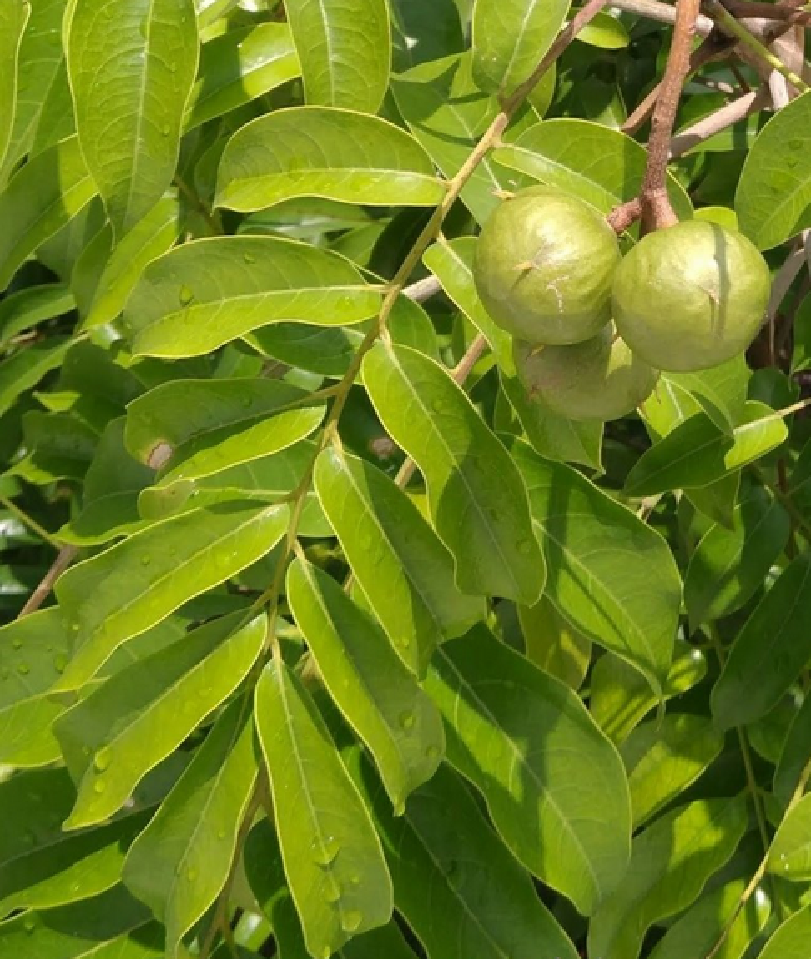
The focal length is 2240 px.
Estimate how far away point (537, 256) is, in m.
0.459
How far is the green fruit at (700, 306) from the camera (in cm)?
45.1
